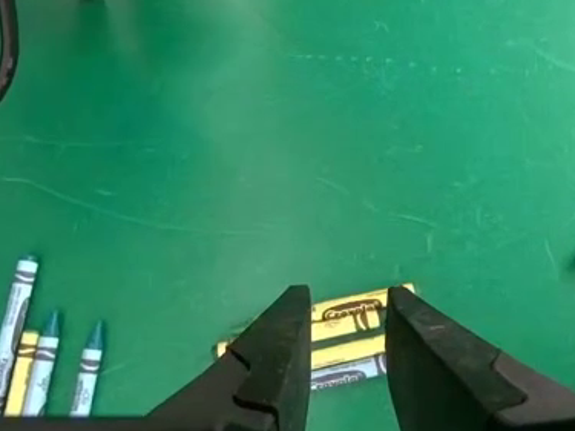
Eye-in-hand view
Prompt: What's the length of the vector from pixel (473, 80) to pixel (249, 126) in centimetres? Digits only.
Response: 12.6

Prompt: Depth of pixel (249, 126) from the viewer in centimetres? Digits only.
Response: 27.7

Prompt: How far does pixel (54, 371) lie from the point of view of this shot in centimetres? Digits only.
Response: 24.4

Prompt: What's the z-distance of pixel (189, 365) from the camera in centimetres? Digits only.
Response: 23.8

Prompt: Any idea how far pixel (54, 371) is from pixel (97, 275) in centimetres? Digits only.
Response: 5.0

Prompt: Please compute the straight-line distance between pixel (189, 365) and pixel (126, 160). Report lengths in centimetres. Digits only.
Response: 11.7

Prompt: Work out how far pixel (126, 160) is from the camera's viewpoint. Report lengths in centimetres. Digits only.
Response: 27.8

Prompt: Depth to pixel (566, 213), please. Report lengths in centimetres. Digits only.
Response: 24.2

